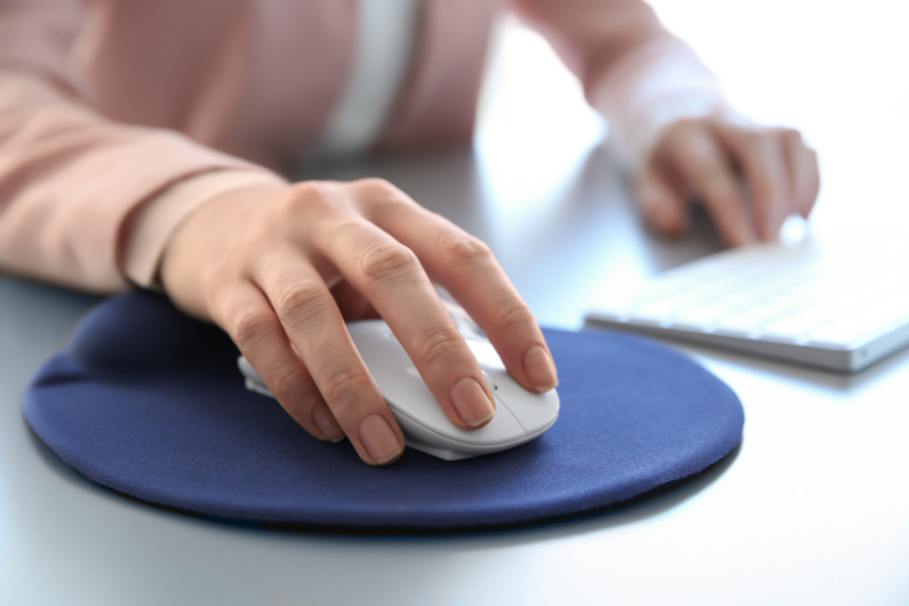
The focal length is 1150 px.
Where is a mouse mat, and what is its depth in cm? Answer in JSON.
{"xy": [278, 473], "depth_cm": 35.2}
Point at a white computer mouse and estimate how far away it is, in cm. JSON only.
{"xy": [423, 405], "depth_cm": 36.2}
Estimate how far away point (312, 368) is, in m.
0.372
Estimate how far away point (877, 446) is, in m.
0.373
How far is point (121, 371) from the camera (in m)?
0.435
